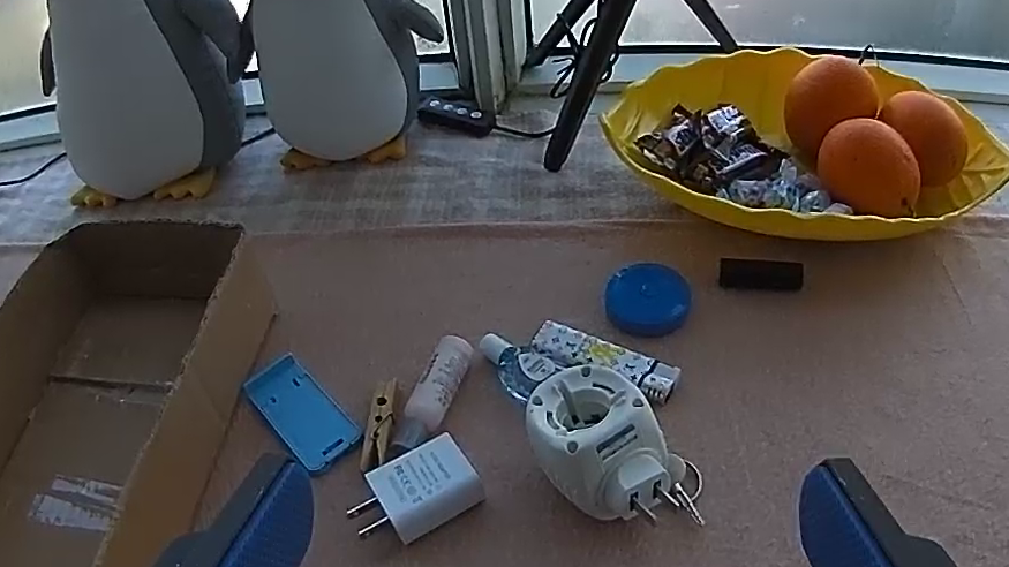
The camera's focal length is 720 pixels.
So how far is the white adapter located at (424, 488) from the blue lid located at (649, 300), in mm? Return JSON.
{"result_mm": 168}
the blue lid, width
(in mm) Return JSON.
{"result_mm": 50}
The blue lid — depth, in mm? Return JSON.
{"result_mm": 405}
